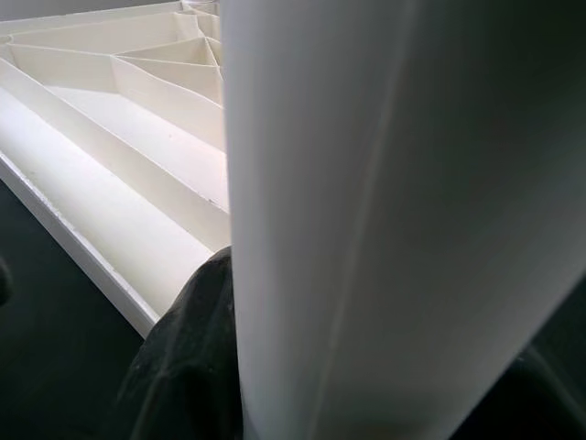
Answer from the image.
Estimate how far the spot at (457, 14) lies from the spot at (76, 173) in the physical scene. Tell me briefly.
My estimate is 8.0 inches.

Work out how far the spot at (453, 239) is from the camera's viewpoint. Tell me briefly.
Its depth is about 1.9 inches.

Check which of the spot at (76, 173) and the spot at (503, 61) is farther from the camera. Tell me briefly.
It's the spot at (76, 173).

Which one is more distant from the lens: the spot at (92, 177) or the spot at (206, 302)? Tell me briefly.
The spot at (92, 177) sits farther back.

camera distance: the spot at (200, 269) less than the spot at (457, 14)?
No

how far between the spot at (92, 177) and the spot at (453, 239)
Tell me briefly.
7.6 inches

